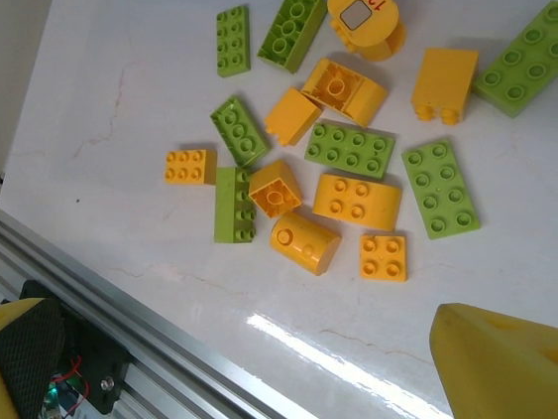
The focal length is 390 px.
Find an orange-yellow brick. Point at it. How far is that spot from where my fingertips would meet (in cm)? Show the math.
Where the fingertips would meet: at (244, 320), depth: about 9.4 cm
Orange-yellow brick: at (347, 200), depth: about 28.6 cm
Ahead = object depth - fingertip depth = 28.6 - 9.4 = 19.2 cm
Right of the fingertips: about 7.8 cm
Down from the fingertips: about -1.9 cm
Straight-line distance = sqrt(ahead^2 + right^2 + down^2) = sqrt(19.2^2 + 7.8^2 + (-1.9)^2) = 20.8 cm
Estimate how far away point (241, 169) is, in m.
0.33
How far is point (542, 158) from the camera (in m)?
0.24
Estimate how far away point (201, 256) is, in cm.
37.1
